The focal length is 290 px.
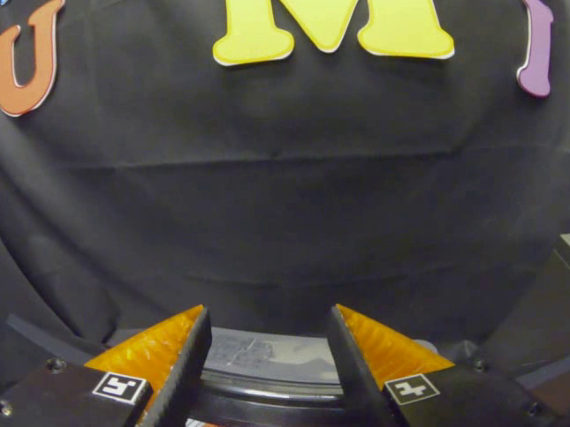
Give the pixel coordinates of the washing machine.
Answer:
(269,409)

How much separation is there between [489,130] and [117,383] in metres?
0.53

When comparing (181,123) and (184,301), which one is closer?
(181,123)

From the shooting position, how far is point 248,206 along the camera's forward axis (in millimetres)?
446

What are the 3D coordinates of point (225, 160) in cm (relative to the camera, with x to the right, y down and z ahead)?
(-8.6, -8.9, 40.4)

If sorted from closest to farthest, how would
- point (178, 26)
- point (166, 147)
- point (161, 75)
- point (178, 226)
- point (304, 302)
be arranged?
point (178, 26), point (161, 75), point (166, 147), point (178, 226), point (304, 302)

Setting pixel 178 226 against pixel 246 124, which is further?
pixel 178 226

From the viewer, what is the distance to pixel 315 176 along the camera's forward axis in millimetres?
410

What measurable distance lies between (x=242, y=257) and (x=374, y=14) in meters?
0.50

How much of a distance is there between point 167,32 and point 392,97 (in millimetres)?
335

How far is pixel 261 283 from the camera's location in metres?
0.53

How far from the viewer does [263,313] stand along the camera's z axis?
58.1cm

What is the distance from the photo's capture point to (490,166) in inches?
15.14

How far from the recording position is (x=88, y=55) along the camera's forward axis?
299 millimetres

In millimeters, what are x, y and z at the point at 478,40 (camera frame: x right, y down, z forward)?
(304, -299, 271)

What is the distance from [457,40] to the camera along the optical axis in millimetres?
277

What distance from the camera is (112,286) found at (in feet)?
1.97

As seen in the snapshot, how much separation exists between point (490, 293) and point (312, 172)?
1.833 feet
